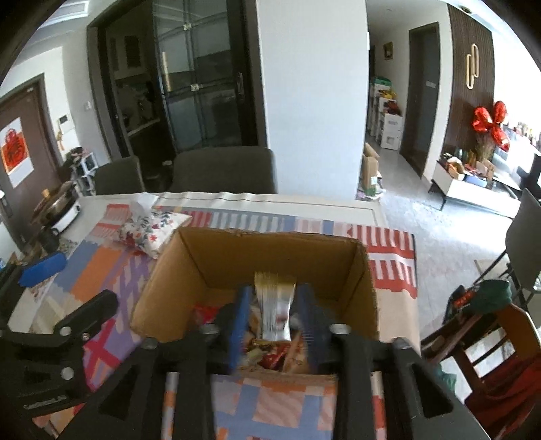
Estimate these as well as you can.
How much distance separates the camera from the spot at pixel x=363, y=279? About 20.1 cm.
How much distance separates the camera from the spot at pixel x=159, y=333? About 20.0 cm.
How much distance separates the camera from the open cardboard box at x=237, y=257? About 27.2 cm.
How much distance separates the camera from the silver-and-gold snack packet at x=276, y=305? About 11.7 cm.
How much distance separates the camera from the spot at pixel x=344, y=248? About 22.8 cm.
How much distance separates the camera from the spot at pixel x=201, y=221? About 50.5 cm.
